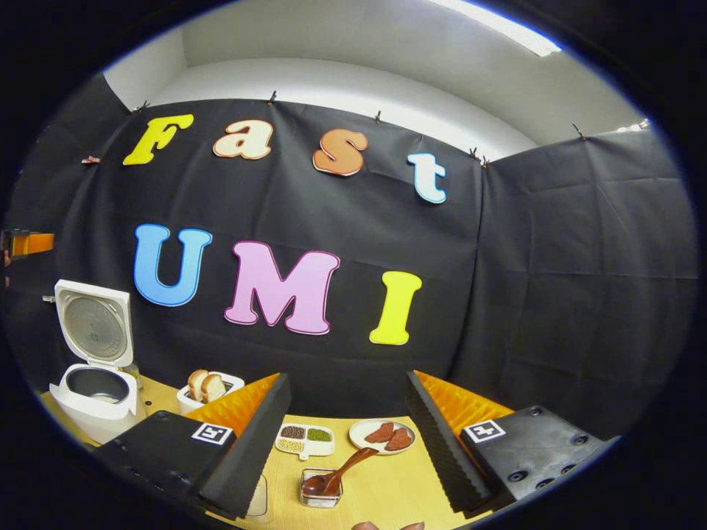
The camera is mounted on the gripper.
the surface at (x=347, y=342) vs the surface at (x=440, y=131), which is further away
the surface at (x=440, y=131)
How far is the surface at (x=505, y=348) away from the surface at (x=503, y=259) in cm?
41.5 centimetres
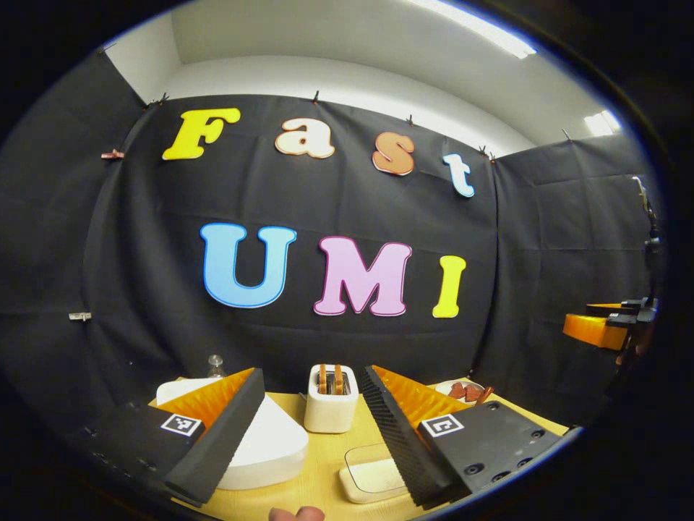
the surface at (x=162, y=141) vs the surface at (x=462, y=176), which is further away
the surface at (x=462, y=176)
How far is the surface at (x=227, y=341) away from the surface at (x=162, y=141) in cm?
96.8 centimetres
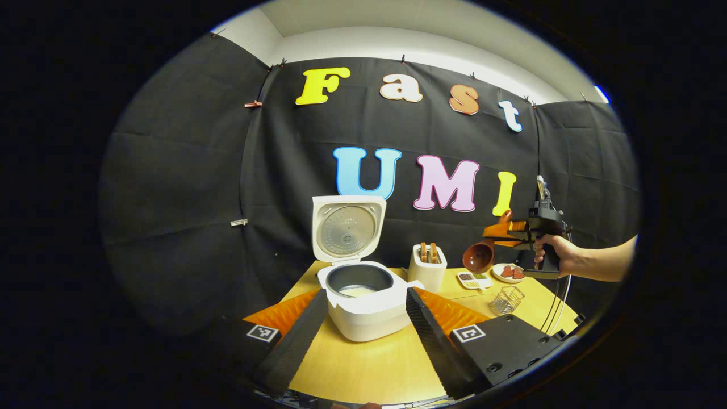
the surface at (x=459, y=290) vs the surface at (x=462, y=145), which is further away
the surface at (x=462, y=145)
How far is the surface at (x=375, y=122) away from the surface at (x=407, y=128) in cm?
16.6 centimetres
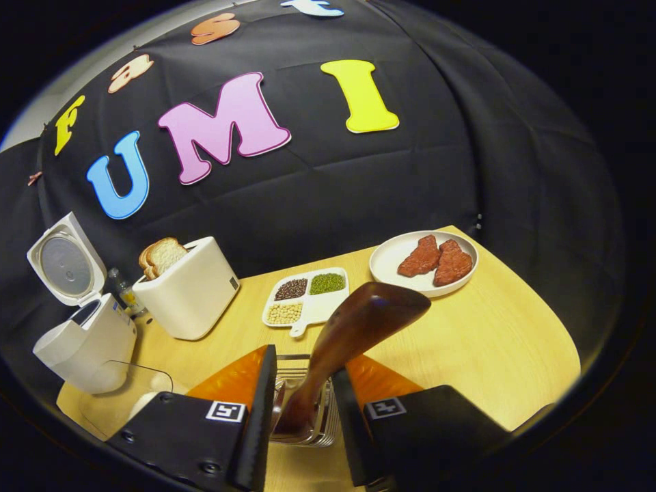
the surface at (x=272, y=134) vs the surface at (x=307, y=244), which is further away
the surface at (x=307, y=244)
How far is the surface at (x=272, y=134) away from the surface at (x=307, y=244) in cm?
35.7 centimetres
